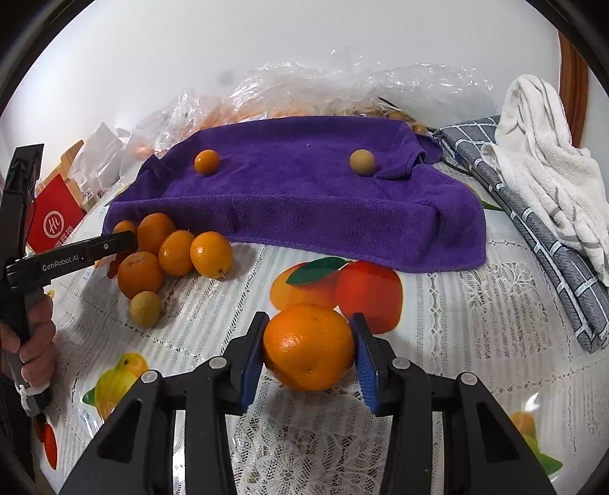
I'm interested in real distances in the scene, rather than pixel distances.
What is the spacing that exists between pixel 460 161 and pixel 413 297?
221mm

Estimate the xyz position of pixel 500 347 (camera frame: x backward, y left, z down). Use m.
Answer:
(-0.100, -0.117, 0.054)

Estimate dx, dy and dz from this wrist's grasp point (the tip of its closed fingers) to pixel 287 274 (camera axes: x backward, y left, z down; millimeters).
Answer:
(-27, 15, -26)

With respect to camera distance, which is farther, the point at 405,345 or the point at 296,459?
the point at 405,345

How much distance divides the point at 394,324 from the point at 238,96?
0.412 metres

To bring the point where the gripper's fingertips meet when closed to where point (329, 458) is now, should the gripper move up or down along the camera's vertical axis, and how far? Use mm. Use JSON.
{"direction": "down", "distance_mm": 58}

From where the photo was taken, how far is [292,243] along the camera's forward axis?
16.9 cm

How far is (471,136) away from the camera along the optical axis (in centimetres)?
21.7

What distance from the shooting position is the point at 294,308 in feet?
0.335

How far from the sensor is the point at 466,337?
11.0 cm

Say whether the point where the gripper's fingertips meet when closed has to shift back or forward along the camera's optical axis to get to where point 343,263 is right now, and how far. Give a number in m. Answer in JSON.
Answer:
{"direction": "forward", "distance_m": 0.028}

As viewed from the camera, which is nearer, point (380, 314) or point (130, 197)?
point (380, 314)

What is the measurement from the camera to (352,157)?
0.215 m

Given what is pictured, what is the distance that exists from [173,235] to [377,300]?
0.503 ft

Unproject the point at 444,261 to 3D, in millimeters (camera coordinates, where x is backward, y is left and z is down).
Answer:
(-139, -91, 1)

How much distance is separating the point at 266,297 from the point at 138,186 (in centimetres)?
23.8

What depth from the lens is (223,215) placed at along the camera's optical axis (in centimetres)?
16.8

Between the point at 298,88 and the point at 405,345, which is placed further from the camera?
the point at 298,88

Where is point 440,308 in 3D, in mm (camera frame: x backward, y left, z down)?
(-126, -81, 30)

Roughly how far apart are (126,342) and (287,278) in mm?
134

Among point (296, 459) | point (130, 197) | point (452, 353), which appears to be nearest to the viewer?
point (296, 459)

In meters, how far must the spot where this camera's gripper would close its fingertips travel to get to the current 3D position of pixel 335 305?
0.020

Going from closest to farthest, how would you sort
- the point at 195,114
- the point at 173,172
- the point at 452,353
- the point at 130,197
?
the point at 452,353
the point at 130,197
the point at 173,172
the point at 195,114

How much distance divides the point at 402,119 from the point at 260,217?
0.933 feet

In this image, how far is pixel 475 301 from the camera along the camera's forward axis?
12.4cm

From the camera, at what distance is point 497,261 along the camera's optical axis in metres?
0.141

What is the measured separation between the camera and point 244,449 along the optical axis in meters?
0.085
